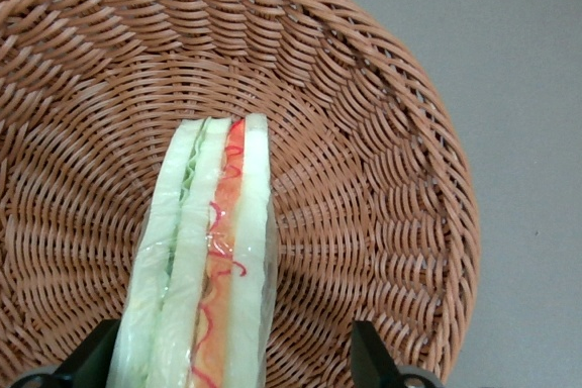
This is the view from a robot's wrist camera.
As shown by the wrist cam, the gripper reaches the basket @ 368,135 in aim by moving up.
The camera sees the basket @ 368,135 at a depth of 21 centimetres.
The side of the gripper that the basket @ 368,135 is on is the right.
